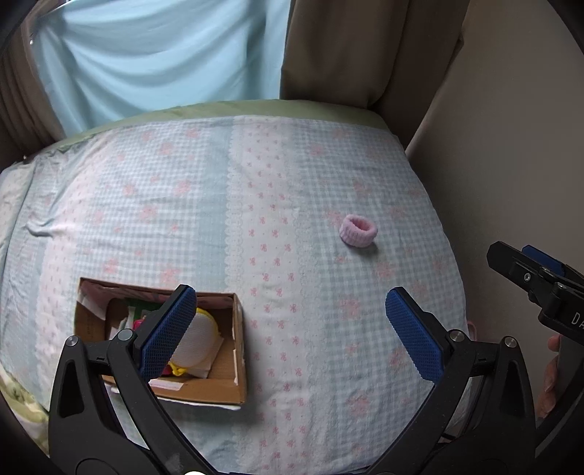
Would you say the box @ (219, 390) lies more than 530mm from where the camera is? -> no
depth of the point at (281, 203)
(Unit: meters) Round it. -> 0.50m
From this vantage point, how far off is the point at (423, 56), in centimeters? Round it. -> 51cm
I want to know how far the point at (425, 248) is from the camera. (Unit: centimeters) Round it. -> 48cm
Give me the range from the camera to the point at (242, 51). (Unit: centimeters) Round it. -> 70cm
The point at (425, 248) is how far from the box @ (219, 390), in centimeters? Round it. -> 52cm
